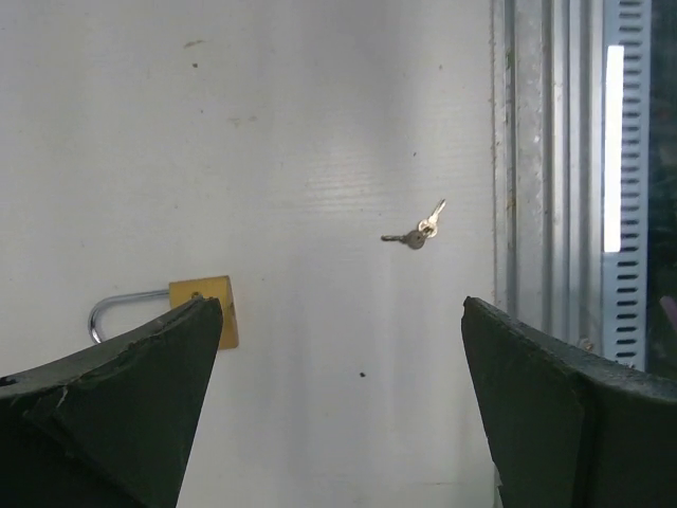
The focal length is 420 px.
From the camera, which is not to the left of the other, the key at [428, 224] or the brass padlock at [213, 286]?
The key
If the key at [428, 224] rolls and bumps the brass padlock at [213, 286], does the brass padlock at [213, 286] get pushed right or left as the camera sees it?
Left
